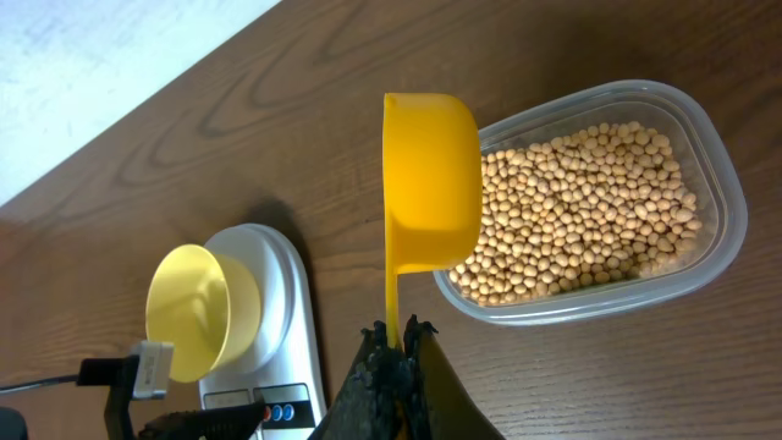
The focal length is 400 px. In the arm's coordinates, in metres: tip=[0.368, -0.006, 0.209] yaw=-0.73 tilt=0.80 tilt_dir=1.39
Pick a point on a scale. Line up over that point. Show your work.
Scale: at (275, 372)
Going straight down, the gripper lands at: (534, 328)
Offset right in the picture ≈ -0.227 m
Offset up in the picture ≈ -0.043 m
Picture right, in the arm's axes = (cos(yaw), sin(yaw)) = (cos(-0.73), sin(-0.73)) = (0.745, -0.667)
Picture up, in the arm's axes = (-sin(yaw), cos(yaw)) = (0.667, 0.745)
Move = offset right * picture right + offset up * picture up = -0.227 * (0.745, -0.667) + (-0.043) * (0.667, 0.745) = (-0.198, 0.119) m
New position = tip + move = (0.368, -0.006) + (-0.198, 0.119) = (0.170, 0.113) m
Length of the move = sqrt((-0.198)^2 + 0.119^2) = 0.231 m
Already lined up (within 0.02 m)? 0.231 >= 0.02, so no
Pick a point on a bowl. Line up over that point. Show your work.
Bowl: at (204, 297)
Going straight down, the gripper lands at: (534, 328)
Offset right in the picture ≈ -0.307 m
Offset up in the picture ≈ 0.023 m
Picture right, in the arm's axes = (cos(yaw), sin(yaw)) = (cos(-0.73), sin(-0.73)) = (0.745, -0.667)
Picture up, in the arm's axes = (-sin(yaw), cos(yaw)) = (0.667, 0.745)
Move = offset right * picture right + offset up * picture up = -0.307 * (0.745, -0.667) + 0.023 * (0.667, 0.745) = (-0.213, 0.222) m
New position = tip + move = (0.368, -0.006) + (-0.213, 0.222) = (0.155, 0.216) m
Length of the move = sqrt((-0.213)^2 + 0.222^2) = 0.308 m
Already lined up (within 0.02 m)? 0.308 >= 0.02, so no
